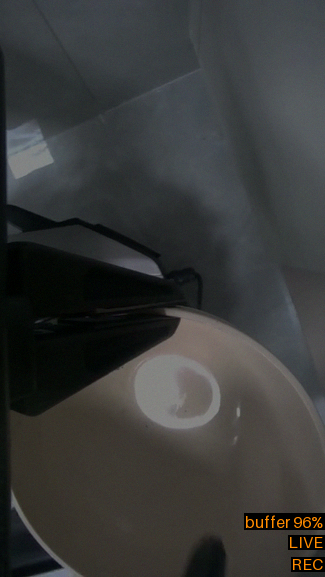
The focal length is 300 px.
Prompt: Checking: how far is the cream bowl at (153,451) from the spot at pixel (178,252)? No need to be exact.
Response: Approximately 52 centimetres.

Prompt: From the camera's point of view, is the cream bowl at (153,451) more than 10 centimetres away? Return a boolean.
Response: True

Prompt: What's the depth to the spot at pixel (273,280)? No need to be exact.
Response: The camera is 65 centimetres from the spot at pixel (273,280).

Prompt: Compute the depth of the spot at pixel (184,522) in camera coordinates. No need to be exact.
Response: Estimated at 16 centimetres.

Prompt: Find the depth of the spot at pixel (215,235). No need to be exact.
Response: Estimated at 65 centimetres.

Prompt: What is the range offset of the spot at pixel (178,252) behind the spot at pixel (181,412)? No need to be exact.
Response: The gap is 49 centimetres.

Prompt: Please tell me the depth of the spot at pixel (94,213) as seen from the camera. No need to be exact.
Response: 68 centimetres.

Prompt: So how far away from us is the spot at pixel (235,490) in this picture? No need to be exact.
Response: The spot at pixel (235,490) sits about 16 centimetres away.

